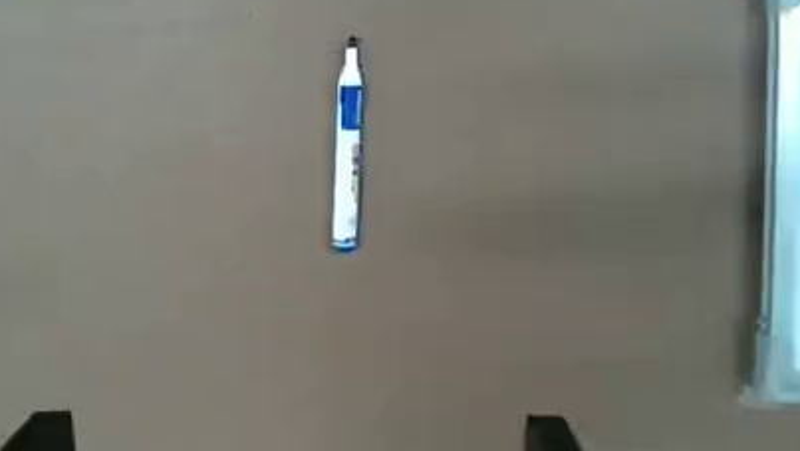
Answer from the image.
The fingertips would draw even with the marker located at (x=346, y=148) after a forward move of 34.4 centimetres.
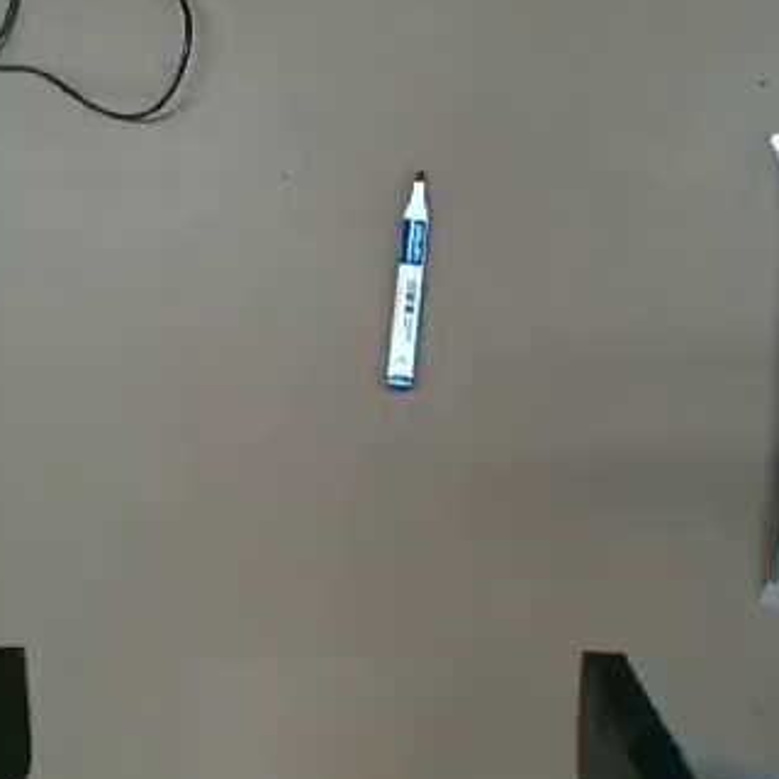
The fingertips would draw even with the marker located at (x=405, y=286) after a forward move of 44.2 centimetres.
